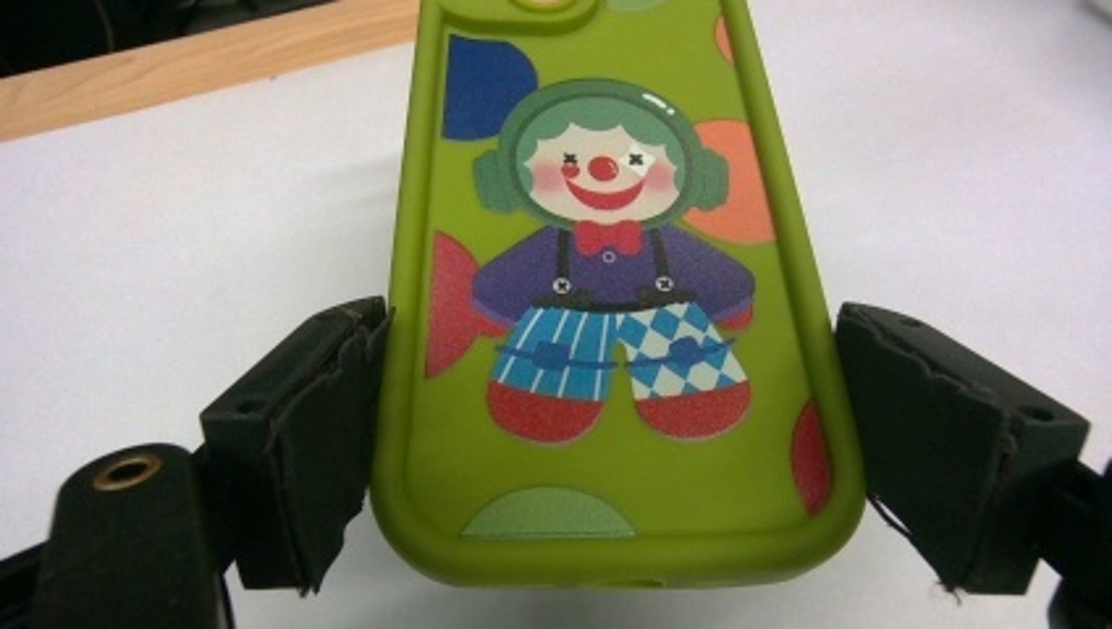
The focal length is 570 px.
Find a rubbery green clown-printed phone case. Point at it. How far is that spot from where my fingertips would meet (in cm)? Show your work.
Where the fingertips would meet: at (604, 352), depth ≈ 11.4 cm
Rubbery green clown-printed phone case: at (615, 449), depth ≈ 8.3 cm
Ahead = object depth - fingertip depth = 8.3 - 11.4 = -3.1 cm
Right of the fingertips ≈ -0.1 cm
Down from the fingertips ≈ 1.2 cm
Distance = √(ahead² + right² + down²) = √((-3.1)² + (-0.1)² + 1.2²) = 3.3 cm
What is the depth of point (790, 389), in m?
0.088
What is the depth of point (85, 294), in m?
0.206
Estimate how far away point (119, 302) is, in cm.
20.4
